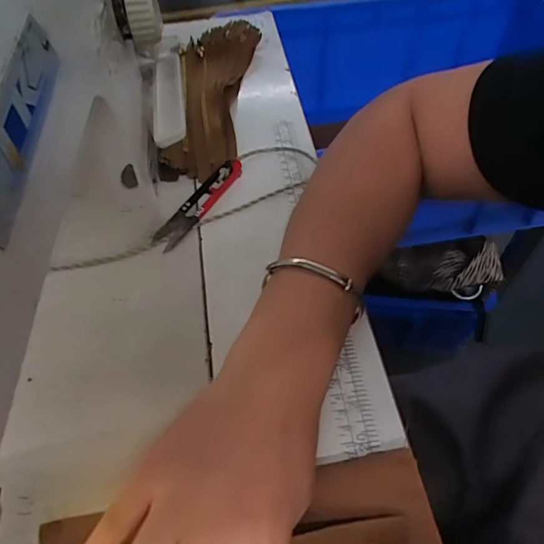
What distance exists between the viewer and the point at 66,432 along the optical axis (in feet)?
0.938

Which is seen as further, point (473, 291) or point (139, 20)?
point (473, 291)

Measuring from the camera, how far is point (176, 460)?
8.30 inches

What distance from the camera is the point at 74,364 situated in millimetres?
316

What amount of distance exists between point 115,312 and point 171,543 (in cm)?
17.5

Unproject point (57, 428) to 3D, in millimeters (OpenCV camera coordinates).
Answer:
(-132, 97, 287)

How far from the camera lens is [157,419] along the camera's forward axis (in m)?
0.289

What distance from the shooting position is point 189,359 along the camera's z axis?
31.2 cm

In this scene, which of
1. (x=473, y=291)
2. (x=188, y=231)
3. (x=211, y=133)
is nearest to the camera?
(x=188, y=231)

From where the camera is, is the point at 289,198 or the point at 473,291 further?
the point at 473,291

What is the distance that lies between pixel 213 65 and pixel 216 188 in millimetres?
162

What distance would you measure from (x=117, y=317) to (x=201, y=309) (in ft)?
0.197

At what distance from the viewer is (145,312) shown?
13.22 inches

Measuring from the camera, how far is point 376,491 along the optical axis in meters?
0.261

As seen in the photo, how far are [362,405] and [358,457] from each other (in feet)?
0.104

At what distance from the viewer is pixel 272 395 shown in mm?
228

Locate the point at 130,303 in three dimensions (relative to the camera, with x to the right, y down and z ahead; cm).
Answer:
(-10.3, 2.3, 34.0)

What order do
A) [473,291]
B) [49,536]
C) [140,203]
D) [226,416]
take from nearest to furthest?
[226,416]
[49,536]
[140,203]
[473,291]

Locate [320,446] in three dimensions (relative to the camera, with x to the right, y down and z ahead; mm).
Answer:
(29, 104, 277)

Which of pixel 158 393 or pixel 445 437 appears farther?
pixel 445 437

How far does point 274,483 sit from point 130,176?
21.5 centimetres

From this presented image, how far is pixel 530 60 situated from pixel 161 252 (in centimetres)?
28.4

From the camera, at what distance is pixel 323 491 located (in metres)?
0.263
